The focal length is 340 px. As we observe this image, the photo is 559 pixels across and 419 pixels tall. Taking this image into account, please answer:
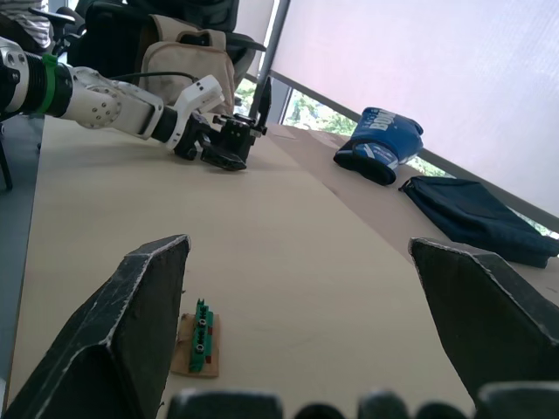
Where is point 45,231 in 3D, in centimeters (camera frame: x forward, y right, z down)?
(29.8, -20.6, 2.2)

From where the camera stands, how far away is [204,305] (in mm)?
255

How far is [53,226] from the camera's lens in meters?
0.307

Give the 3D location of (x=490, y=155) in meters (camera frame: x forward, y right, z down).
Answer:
(0.804, 0.494, -0.121)

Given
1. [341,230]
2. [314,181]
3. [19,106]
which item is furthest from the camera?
[314,181]

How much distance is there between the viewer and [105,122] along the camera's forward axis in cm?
42.9

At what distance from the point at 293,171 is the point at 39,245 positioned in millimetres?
433

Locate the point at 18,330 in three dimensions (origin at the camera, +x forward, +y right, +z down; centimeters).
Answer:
(21.2, -16.3, 7.7)

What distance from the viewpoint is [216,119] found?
0.542m

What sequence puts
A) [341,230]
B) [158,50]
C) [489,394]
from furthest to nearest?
[158,50] > [341,230] > [489,394]

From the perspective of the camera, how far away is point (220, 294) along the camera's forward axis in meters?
0.290

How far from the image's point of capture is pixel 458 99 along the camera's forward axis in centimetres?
88.3

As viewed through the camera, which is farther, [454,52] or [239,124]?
[454,52]

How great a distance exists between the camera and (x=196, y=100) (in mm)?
498

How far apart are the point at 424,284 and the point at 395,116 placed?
80.9cm

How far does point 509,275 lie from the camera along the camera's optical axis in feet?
0.219

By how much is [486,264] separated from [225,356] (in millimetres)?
207

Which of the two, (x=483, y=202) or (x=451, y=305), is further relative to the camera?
(x=483, y=202)

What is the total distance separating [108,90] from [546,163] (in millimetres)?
842

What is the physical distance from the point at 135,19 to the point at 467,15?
2.781 ft

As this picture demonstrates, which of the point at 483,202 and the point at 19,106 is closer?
the point at 19,106

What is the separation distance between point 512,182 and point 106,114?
2.641 ft

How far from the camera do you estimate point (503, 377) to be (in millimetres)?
68
